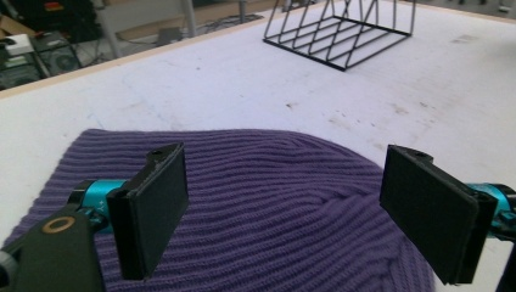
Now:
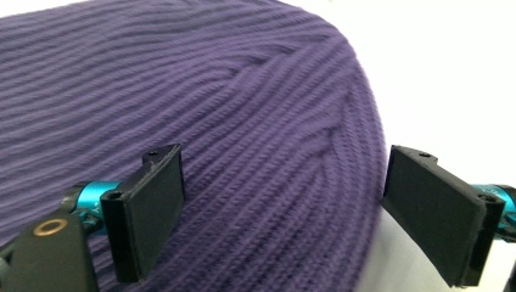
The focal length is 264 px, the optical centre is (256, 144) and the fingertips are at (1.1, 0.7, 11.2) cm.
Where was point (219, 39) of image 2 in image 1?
[314, 174]
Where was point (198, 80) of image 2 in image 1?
[300, 201]
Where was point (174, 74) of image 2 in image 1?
[283, 193]
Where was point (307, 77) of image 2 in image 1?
[375, 216]
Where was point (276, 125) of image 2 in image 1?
[349, 247]
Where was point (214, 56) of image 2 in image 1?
[311, 186]
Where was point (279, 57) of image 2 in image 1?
[356, 197]
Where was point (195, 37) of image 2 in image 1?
[298, 169]
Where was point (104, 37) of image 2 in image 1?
[240, 157]
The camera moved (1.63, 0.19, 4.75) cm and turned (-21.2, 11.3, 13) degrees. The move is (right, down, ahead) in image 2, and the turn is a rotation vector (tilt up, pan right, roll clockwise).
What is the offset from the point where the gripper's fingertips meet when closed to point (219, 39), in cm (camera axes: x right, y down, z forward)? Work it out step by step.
In image 1: (314, 174)
Lens distortion: small
Corrected for the turn = (314, 174) rotated by (21.2, -11.3, -13) degrees = (256, 67)
Disparity in x = 256 - 219 = 37 px
Pixels from centre = 256 - 256 = 0 px
Depth = (focal length * move right - pixels from centre * move ahead) / disparity = (264 * 1.63 - 0 * 4.75) / 37 = (430.32 - 0) / 37 = 430.32 / 37 = 11.6 cm
Right of the camera = (x - centre x) * depth / focal length = (219 - 256) * 11.6 / 264 = -1.6 cm
Down from the camera = (y - centre y) * depth / focal length = (39 - 144) * 11.6 / 264 = -4.6 cm
From the fingertips = (right, down, depth) - fingertips = (-1.6, -4.6, 11.6) - (1.1, 0.7, 11.2) = (-2.7, -5.3, 0.4) cm
Would closing now pinch that exact spot? no
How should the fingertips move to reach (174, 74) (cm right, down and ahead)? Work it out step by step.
In image 1: (283, 193)
Lens distortion: small
Corrected for the turn = (283, 193) rotated by (21.2, -11.3, -13) degrees = (230, 93)
Disparity in x = 230 - 174 = 56 px
Pixels from centre = 230 - 256 = -26 px
Depth = (focal length * move right - pixels from centre * move ahead) / disparity = (264 * 1.63 - (-26) * 4.75) / 56 = (430.32 - (-123.5)) / 56 = 553.82 / 56 = 9.9 cm
Right of the camera = (x - centre x) * depth / focal length = (174 - 256) * 9.9 / 264 = -3.1 cm
Down from the camera = (y - centre y) * depth / focal length = (74 - 144) * 9.9 / 264 = -2.6 cm
From the fingertips = (right, down, depth) - fingertips = (-3.1, -2.6, 9.9) - (1.1, 0.7, 11.2) = (-4.2, -3.3, -1.3) cm
Would closing now pinch that exact spot? no
